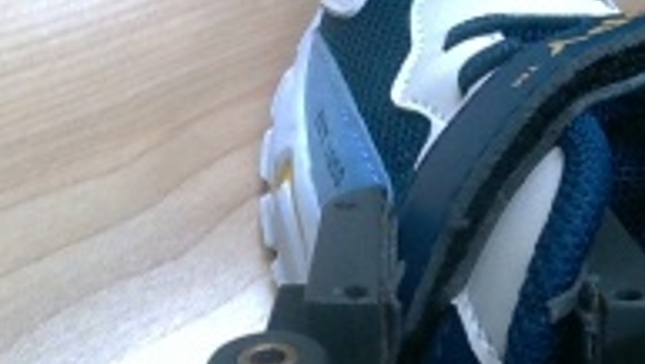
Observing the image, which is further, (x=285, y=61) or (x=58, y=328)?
(x=285, y=61)

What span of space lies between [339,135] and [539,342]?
0.063 m

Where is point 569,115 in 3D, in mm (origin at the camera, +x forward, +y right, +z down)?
(88, 31, -8)

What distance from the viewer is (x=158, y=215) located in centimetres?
17.7

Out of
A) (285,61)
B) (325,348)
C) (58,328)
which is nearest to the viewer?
(325,348)

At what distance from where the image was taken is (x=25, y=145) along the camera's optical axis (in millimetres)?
183

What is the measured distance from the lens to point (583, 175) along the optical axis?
0.279ft

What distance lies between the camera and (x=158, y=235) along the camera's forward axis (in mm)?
174

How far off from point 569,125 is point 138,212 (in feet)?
0.379

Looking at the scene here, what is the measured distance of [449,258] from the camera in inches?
3.44

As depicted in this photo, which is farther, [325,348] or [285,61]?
[285,61]

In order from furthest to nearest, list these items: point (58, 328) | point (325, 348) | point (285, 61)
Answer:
point (285, 61) → point (58, 328) → point (325, 348)

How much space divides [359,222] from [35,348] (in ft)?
0.299

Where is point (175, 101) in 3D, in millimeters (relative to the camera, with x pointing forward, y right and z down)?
(195, -37, -20)

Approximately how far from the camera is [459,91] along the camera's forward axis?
0.421 ft

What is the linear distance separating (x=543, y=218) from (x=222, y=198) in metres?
0.108

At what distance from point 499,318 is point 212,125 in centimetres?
12.3

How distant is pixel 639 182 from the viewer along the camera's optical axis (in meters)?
0.119

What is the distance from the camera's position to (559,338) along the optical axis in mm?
81

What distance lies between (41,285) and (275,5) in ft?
0.337

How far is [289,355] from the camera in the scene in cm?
7.6

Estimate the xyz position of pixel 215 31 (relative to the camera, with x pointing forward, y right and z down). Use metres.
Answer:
(0.210, -0.028, -0.041)
